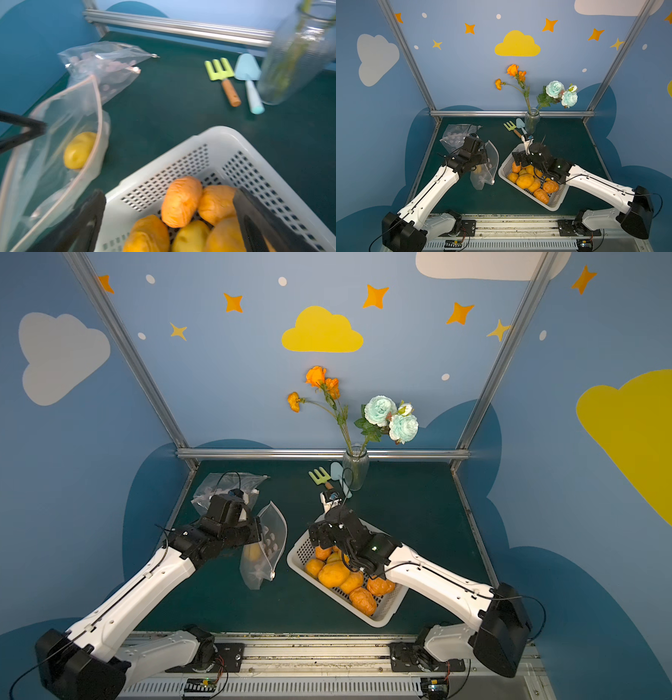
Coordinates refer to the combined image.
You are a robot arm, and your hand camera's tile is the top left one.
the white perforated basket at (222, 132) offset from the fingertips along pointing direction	14.4 cm.
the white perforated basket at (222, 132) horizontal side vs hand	Right.
